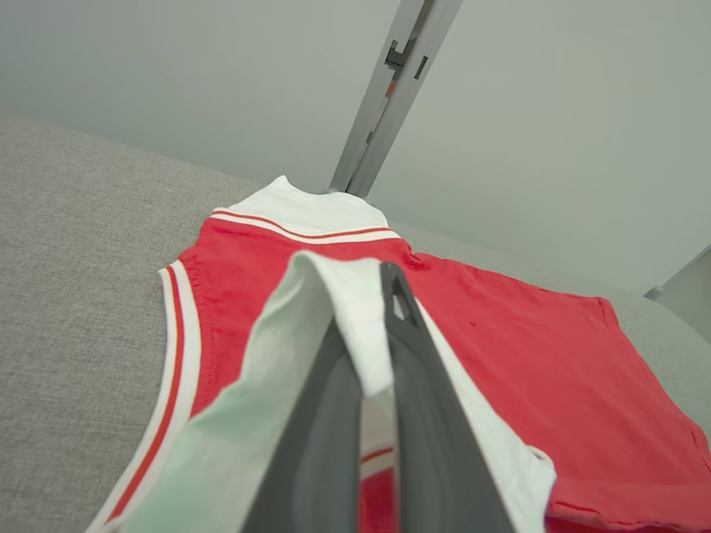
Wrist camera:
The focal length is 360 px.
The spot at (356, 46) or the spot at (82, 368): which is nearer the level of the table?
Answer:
the spot at (82, 368)
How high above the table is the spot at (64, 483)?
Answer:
approx. 0.0 cm
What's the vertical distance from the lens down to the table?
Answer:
approx. 17.3 cm
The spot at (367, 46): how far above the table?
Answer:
approx. 9.8 cm
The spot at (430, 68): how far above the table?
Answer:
approx. 10.1 cm
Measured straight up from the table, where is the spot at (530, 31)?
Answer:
approx. 20.4 cm
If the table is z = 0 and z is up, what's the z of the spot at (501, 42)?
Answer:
approx. 17.3 cm
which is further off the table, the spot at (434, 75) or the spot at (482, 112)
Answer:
the spot at (434, 75)
